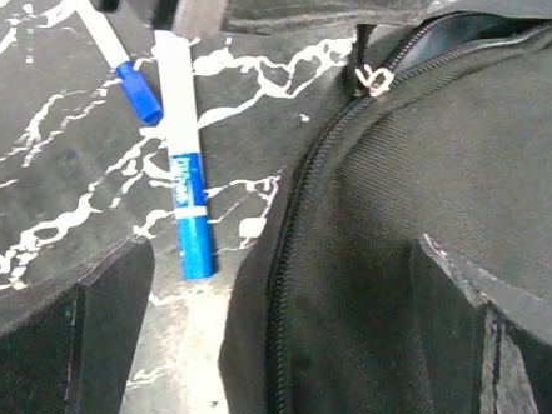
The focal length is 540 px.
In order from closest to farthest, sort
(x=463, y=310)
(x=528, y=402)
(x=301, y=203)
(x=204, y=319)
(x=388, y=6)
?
1. (x=528, y=402)
2. (x=463, y=310)
3. (x=388, y=6)
4. (x=301, y=203)
5. (x=204, y=319)

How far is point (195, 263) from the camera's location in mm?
270

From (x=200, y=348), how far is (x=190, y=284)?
33mm

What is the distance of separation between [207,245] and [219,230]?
0.013 m

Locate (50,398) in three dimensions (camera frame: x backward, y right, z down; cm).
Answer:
(-9.0, -3.6, 3.0)

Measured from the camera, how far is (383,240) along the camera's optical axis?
0.175 meters

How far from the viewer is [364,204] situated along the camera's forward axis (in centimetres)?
17.3

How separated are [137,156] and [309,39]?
110mm

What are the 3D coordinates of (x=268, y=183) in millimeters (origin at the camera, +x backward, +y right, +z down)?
(-282, -3, -12)

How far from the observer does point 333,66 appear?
0.926ft

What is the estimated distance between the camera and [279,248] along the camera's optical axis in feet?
0.536

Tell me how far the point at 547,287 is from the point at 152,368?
0.630 ft

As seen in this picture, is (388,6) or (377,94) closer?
(388,6)

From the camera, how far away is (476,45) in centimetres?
18.1

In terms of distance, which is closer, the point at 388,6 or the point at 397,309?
the point at 388,6

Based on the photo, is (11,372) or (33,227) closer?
(11,372)

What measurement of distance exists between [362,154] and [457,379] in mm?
87

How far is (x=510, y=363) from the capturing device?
7.5 centimetres

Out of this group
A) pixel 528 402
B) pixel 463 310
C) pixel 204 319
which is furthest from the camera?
pixel 204 319

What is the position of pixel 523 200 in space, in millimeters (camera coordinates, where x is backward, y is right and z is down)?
(-192, 90, -2)

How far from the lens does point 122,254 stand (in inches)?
4.99

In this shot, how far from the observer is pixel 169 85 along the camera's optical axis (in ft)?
0.915

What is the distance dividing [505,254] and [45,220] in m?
0.226
